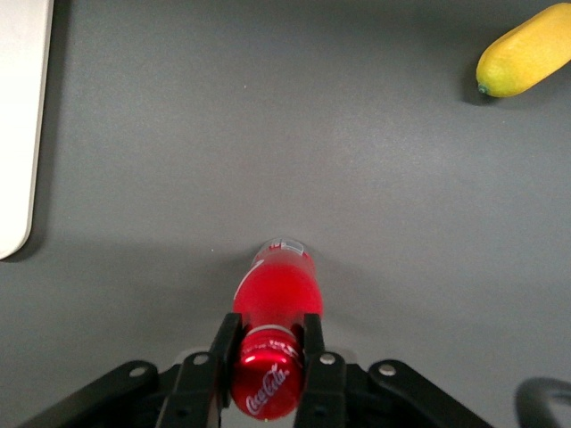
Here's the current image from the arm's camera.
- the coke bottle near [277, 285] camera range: 7 in
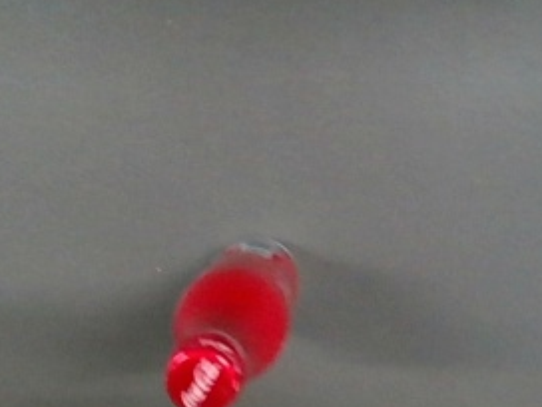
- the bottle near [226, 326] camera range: 12 in
